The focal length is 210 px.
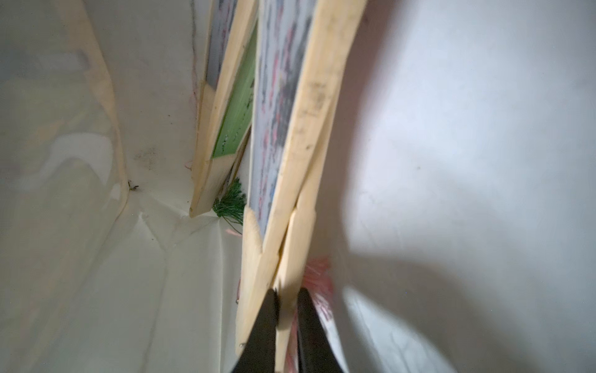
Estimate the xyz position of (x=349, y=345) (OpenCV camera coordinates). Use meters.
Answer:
(0.023, 0.060, 0.083)

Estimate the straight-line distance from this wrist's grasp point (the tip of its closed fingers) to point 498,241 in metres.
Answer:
0.077

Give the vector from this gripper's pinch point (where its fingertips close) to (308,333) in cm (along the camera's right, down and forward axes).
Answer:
(0.5, -0.4, -2.6)

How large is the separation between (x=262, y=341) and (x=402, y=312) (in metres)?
0.046

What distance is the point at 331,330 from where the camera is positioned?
0.302 ft

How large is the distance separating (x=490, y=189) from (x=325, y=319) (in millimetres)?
81

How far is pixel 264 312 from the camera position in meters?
0.079

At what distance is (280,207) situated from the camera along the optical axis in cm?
7.6

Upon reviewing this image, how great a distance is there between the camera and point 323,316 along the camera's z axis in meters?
0.097

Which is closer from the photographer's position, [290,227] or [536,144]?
[536,144]

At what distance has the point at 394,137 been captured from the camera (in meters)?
0.063

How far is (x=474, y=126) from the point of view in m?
0.047

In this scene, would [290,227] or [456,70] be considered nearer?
[456,70]

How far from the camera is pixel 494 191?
0.046 metres

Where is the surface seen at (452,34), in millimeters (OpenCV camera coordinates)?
(39, -33, 50)

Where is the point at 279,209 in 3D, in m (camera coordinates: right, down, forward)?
(-0.004, 0.009, 0.076)

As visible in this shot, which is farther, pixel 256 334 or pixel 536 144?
pixel 256 334

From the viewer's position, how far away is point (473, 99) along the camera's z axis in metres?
0.047

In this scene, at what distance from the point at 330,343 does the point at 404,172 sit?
0.053 meters

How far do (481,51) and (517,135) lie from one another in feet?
0.062

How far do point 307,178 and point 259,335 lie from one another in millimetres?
51

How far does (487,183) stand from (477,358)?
0.040 m

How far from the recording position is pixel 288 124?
0.222 ft
